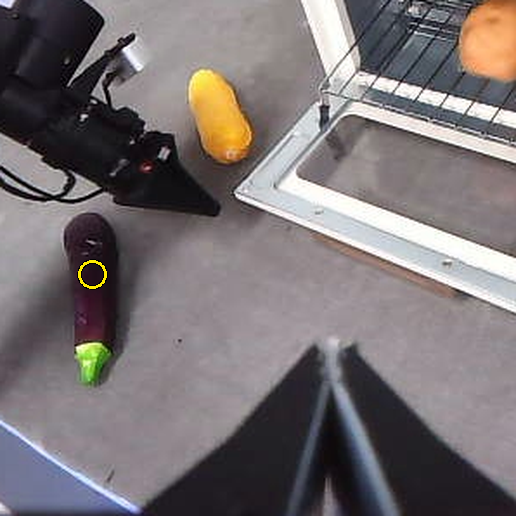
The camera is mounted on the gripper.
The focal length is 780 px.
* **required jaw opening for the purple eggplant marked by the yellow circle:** 3.5 cm.
